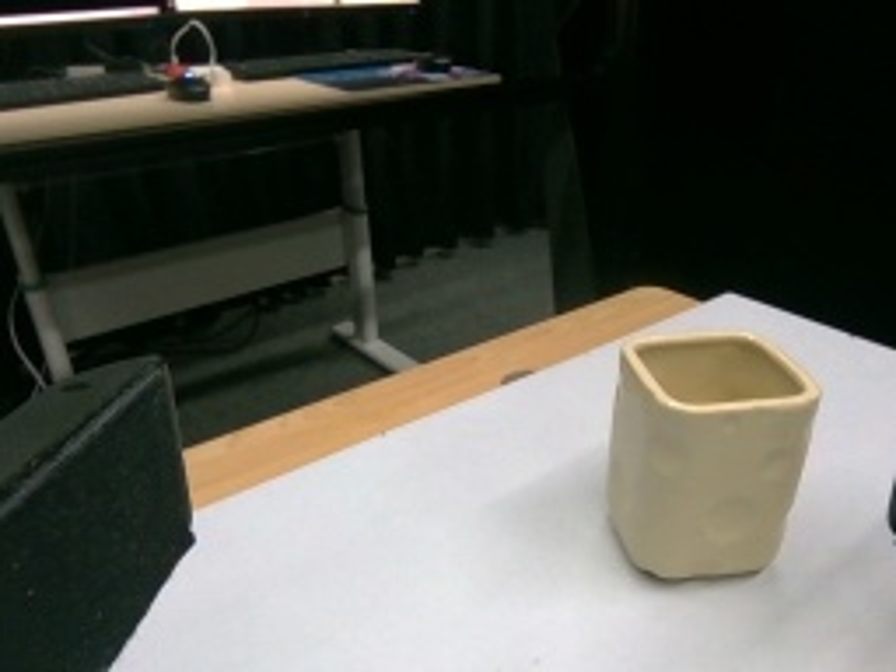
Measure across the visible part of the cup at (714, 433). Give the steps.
True size ~ 13.0 cm
Endpoints: (704, 578), (721, 334)
Size in the image = sqrt((721 - 704)**2 + (578 - 334)**2) = 245 px
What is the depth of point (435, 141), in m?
2.570
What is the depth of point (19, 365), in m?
1.755
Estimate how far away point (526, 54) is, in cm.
264.6
